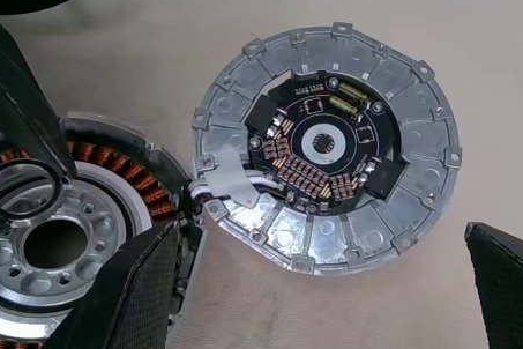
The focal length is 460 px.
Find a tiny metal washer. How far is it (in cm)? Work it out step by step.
Location: (345, 119)
Edges: (218, 77), (437, 218)
Apparent size = sqrt((437 - 218)^2 + (218 - 77)^2) = 260 px
Actual size: about 8.9 cm
Depth = focal length * actual size / apparent size = 460 * 8.9 / 260 = 15.7 cm
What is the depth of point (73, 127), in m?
0.162
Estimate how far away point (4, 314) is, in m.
0.124
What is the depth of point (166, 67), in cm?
22.4
